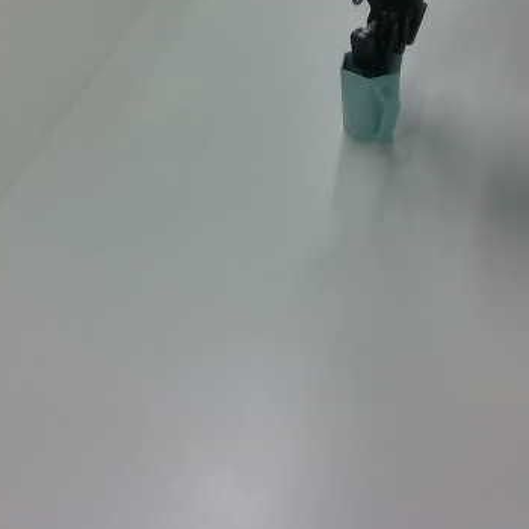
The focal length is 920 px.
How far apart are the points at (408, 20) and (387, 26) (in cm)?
3.7
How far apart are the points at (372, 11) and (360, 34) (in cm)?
3.4
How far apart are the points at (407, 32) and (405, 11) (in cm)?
3.5
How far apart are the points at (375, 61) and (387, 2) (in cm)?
8.3
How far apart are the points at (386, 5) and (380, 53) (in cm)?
7.3
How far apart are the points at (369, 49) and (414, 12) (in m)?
0.11
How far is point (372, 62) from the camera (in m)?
1.19
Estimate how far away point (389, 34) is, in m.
1.18
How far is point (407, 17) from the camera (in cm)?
118.8
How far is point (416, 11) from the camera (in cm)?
122.1
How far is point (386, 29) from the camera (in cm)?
118.0
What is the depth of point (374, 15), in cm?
117.0
